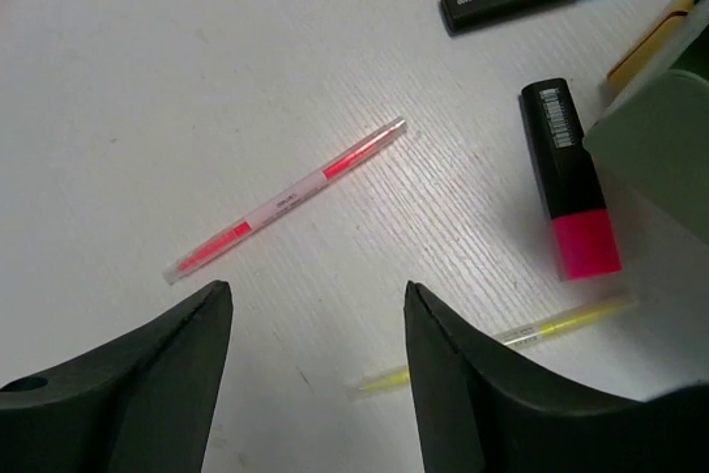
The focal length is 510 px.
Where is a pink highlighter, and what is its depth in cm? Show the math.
Pixel: (568, 183)
Edge pixels: (544, 82), (592, 274)
Apparent size = sqrt((592 - 544)^2 + (274 - 82)^2) = 198 px
Actual size: about 10.3 cm
Depth = focal length * actual size / apparent size = 510 * 10.3 / 198 = 26.5 cm
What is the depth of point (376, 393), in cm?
26.4
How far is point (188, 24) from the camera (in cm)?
29.8
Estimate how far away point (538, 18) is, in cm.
28.3
